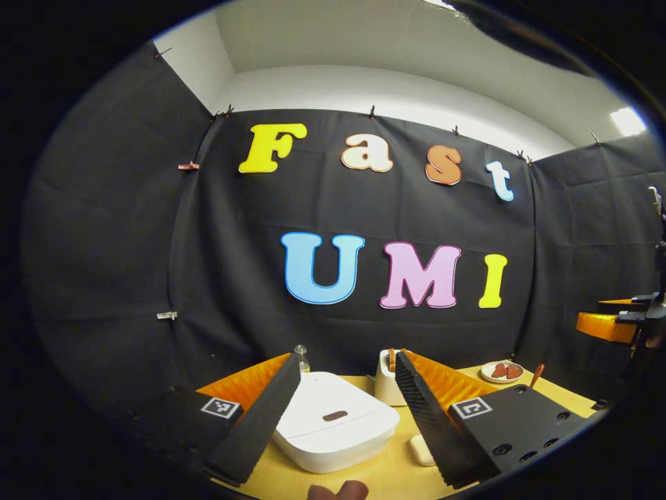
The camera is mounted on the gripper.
I'd like the distance from the camera to pixel (255, 323). (in metres) Answer in JSON.
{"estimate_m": 0.853}
Please tell me the depth of pixel (390, 153) as seen from the camera. (in metres) Answer in JSON.
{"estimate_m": 0.924}
how far away is pixel (493, 127) from the camera in this shot
(in metres) Answer in JSON.
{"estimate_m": 0.986}
i need the depth for pixel (276, 304)
(in metres) Answer in JSON.
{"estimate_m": 0.865}
Please determine how far apart pixel (354, 189) and pixel (493, 127) are. (in metres) Answer in JSON.
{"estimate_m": 1.191}
Let me know the depth of pixel (164, 293). (in metres) Answer in JSON.
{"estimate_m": 0.739}
Can you measure pixel (390, 153) to pixel (164, 293)? (in metres) Answer in JSON.
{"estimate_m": 1.239}
What distance separates pixel (489, 376) from the camera? (in metres) Answer in JSON.
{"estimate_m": 0.618}
